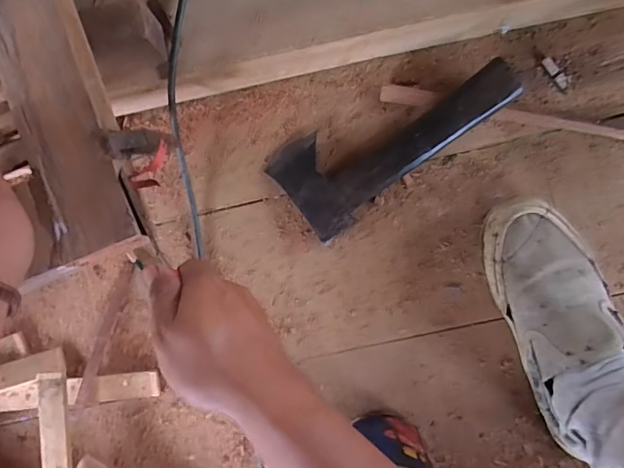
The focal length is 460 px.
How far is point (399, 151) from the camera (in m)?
0.475
